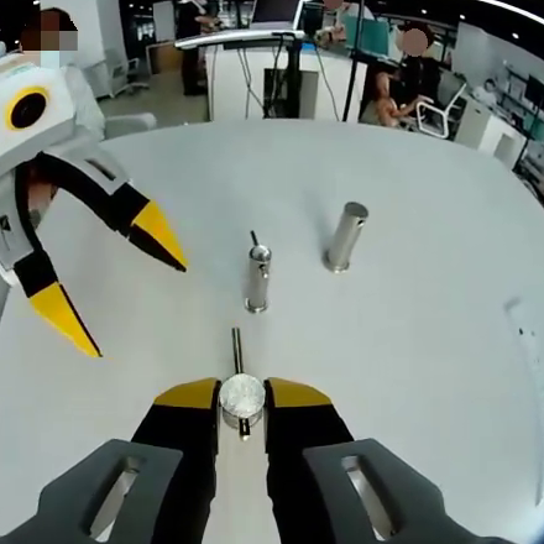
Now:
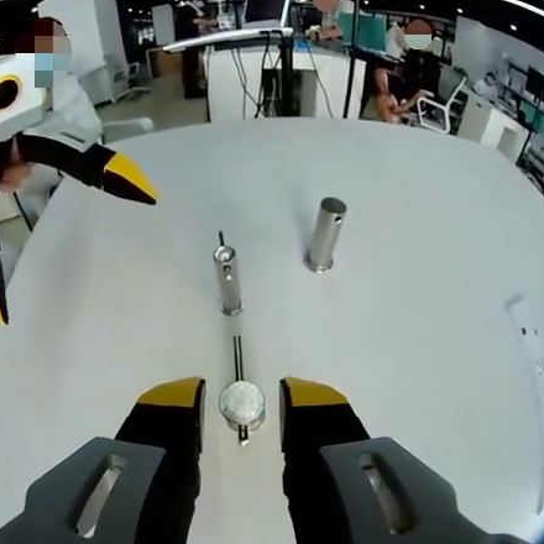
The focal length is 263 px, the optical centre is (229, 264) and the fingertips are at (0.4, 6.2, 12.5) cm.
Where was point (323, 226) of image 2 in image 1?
[344, 229]
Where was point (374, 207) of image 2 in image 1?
[385, 209]
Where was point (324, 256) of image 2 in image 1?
[342, 257]
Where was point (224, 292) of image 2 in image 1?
[251, 290]
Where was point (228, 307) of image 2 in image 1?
[253, 304]
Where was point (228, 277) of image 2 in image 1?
[264, 275]
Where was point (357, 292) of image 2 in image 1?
[372, 291]
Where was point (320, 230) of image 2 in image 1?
[342, 232]
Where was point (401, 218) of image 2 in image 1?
[410, 222]
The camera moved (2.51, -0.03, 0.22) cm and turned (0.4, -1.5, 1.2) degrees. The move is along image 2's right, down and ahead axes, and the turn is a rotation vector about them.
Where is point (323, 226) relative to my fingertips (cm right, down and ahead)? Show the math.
In image 1: (344, 229)
Lens distortion: too large to triangulate
Estimated depth ≈ 18.5 cm
Right of the camera ≈ 7.0 cm
Down from the camera ≈ -2.8 cm
Offset = (right, down, depth) - fingertips = (7.0, -2.8, 18.5) - (0.4, 6.2, 12.5) = (6.6, -9.0, 6.0) cm
Between the fingers? no
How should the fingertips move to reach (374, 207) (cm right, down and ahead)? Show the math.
In image 1: (385, 209)
Lens distortion: too large to triangulate
Estimated depth ≈ 26.9 cm
Right of the camera ≈ 16.9 cm
Down from the camera ≈ -6.7 cm
Offset = (right, down, depth) - fingertips = (16.9, -6.7, 26.9) - (0.4, 6.2, 12.5) = (16.5, -12.9, 14.4) cm
Between the fingers? no
